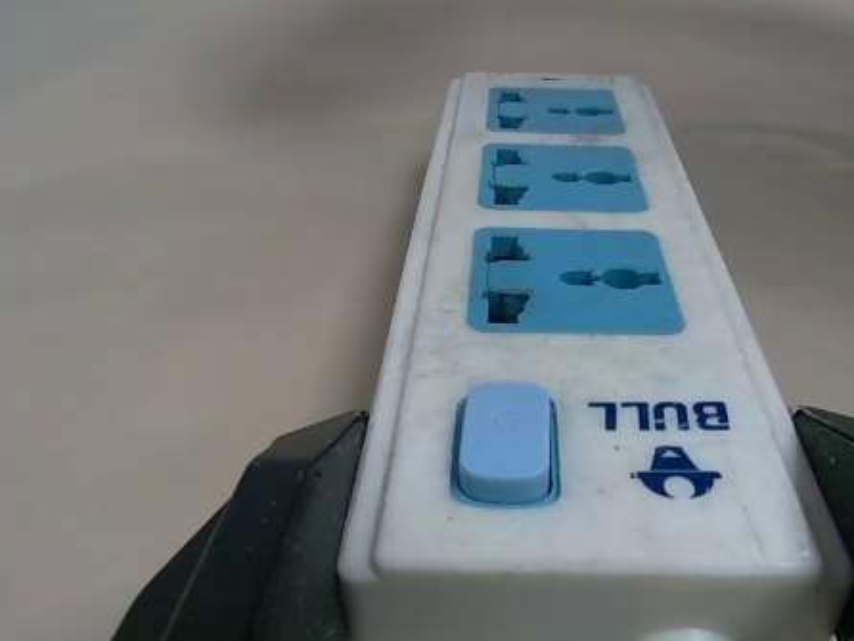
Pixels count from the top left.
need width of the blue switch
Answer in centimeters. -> 1.1cm.
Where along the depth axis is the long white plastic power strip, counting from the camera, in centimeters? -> 8.5cm.
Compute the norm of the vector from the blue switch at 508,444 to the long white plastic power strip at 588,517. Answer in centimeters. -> 1.3cm.
